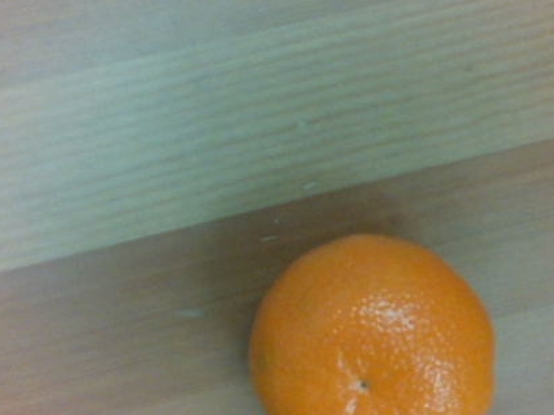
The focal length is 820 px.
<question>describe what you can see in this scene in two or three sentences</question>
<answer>a shiny orange citrus fruit, like a tangerine, sits on a wooden surface and is partly cut off by the bottom edge of the picture. the wood has lighter and darker bands running diagonally, with a few small pale marks on it. nothing else is on the surface in view.</answer>
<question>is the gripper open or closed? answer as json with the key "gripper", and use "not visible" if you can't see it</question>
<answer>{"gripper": "not visible"}</answer>
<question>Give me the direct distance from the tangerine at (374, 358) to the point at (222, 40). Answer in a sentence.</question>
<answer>The direct distance between the tangerine at (374, 358) and the point at (222, 40) works out to 8.1 cm.</answer>
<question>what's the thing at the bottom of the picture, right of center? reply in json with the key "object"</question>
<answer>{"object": "tangerine"}</answer>
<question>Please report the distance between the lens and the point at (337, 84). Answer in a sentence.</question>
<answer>The camera depth at the point at (337, 84) is 19.2 cm.</answer>
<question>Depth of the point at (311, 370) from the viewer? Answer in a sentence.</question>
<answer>The camera's distance to the point at (311, 370) comes out to 15.8 cm.</answer>
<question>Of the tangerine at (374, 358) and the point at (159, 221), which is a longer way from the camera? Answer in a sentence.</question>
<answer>Seen from the camera, of the tangerine at (374, 358) and the point at (159, 221) the further one is the point at (159, 221).</answer>
